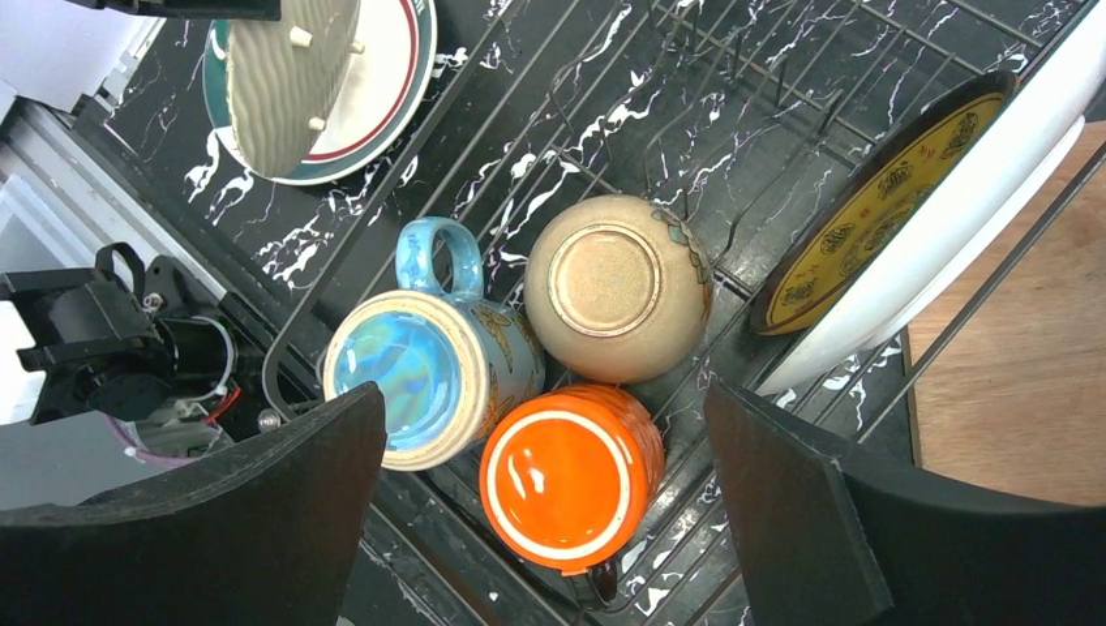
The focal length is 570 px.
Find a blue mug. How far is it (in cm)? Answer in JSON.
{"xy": [444, 344], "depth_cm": 25.4}
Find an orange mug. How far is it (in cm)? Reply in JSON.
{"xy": [574, 450], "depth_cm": 26.6}
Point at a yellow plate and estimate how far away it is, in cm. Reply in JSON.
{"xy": [900, 175], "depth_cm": 30.0}
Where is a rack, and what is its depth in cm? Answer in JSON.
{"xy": [742, 175], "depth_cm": 35.9}
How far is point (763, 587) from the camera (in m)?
0.110
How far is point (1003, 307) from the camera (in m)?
0.309
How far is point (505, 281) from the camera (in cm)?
39.6
